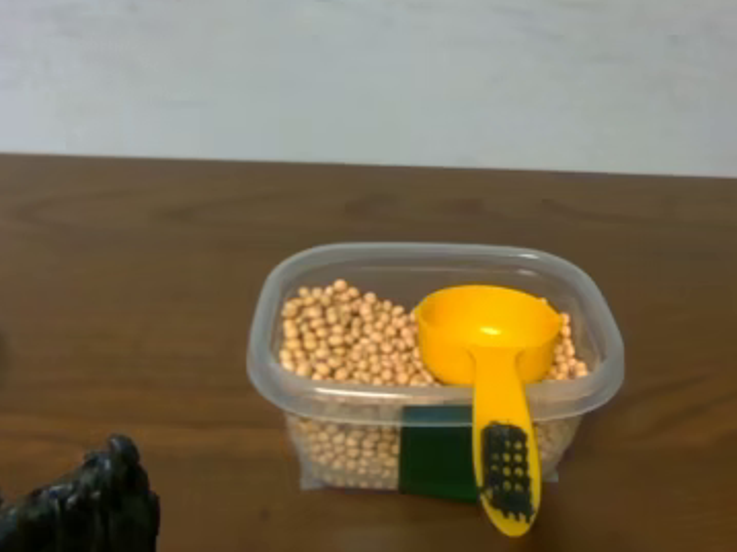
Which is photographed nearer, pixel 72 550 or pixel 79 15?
pixel 72 550

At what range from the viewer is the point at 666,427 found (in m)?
0.331

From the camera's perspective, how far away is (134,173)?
610 millimetres

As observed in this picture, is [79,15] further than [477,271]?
Yes

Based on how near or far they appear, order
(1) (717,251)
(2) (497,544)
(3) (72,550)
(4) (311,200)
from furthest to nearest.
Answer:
(4) (311,200) > (1) (717,251) > (2) (497,544) > (3) (72,550)

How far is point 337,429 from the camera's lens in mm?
274

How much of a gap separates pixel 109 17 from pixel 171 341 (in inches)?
12.00

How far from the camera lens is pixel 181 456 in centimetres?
33.2

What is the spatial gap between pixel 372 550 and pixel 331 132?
16.16 inches

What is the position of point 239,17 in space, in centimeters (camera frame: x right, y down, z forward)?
(-10.3, -21.1, 56.0)

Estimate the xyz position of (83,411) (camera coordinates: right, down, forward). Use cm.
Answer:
(-14.2, 6.8, 36.1)

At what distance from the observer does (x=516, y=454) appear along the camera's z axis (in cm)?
21.7

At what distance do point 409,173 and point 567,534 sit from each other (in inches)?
15.38

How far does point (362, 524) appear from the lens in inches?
11.58

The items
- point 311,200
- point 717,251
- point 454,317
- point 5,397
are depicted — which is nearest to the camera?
point 454,317

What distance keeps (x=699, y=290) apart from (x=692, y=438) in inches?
5.94

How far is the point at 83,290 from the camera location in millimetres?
456

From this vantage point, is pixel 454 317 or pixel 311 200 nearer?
pixel 454 317

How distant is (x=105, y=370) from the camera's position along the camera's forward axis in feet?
1.270

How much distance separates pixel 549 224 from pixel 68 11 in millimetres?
417

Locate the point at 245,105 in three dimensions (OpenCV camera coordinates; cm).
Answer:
(-10.4, -14.8, 59.8)

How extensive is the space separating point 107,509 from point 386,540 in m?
0.215

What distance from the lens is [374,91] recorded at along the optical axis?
59.0 centimetres
